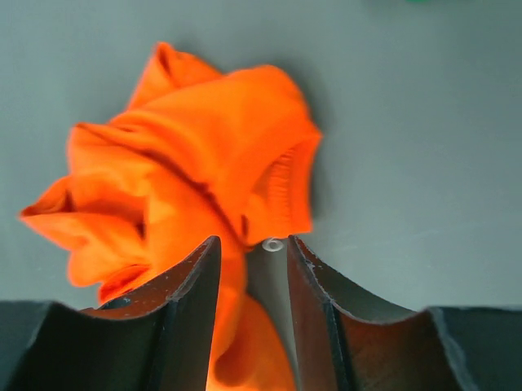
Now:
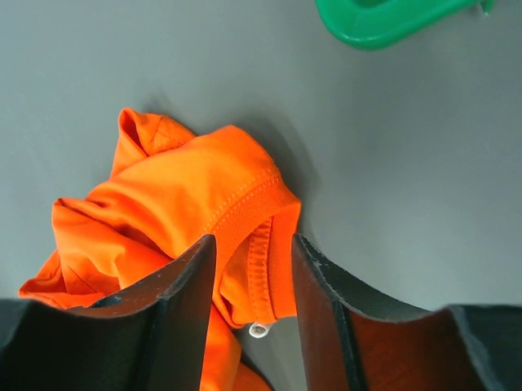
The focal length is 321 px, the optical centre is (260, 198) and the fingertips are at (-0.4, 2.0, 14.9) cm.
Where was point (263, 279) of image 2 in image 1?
[284, 199]
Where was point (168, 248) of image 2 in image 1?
[195, 172]
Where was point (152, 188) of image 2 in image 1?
[183, 116]
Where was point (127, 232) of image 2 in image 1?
[152, 155]
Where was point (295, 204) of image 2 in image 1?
[317, 135]
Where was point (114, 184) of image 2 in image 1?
[142, 111]
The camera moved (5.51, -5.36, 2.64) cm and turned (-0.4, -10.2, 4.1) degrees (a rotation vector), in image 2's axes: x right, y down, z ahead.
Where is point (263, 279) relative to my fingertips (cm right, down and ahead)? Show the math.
Same point in image 1: (284, 199)
Lens distortion: small
Corrected for the turn = (284, 199) rotated by (0.4, 10.2, -4.1) degrees = (343, 193)
Shift in y = 193 - 279 = -86 px
Pixels from centre = 193 - 198 = -5 px
Depth = (focal length · move down - pixels from centre · move ahead) / shift = (321 · (-5.36) - (-5) · 2.64) / (-86) = (-1720.56 - (-13.2)) / (-86) = -1707.36 / (-86) = 19.9 cm
Right of the camera = (x - centre x) · depth / focal length = (263 - 260) · 19.9 / 321 = 0.2 cm
Down from the camera = (y - centre y) · depth / focal length = (279 - 198) · 19.9 / 321 = 5.0 cm
Offset = (right, down, depth) - fingertips = (0.2, 5.0, 19.9) - (-0.4, 2.0, 14.9) = (0.6, 3.0, 5.0) cm
Between the fingers? no
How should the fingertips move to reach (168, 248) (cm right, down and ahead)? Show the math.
Same point in image 1: (195, 172)
Lens distortion: small
Corrected for the turn = (195, 172) rotated by (0.4, 10.2, -4.1) degrees = (251, 173)
Shift in x = 251 - 168 = 83 px
Pixels from centre = 251 - 260 = -9 px
Depth = (focal length · move right - pixels from centre · move ahead) / shift = (321 · 5.51 - (-9) · 2.64) / 83 = (1768.71 - (-23.76)) / 83 = 1792.47 / 83 = 21.6 cm
Right of the camera = (x - centre x) · depth / focal length = (168 - 260) · 21.6 / 321 = -6.2 cm
Down from the camera = (y - centre y) · depth / focal length = (248 - 198) · 21.6 / 321 = 3.4 cm
Offset = (right, down, depth) - fingertips = (-6.2, 3.4, 21.6) - (-0.4, 2.0, 14.9) = (-5.8, 1.4, 6.7) cm
Between the fingers? no
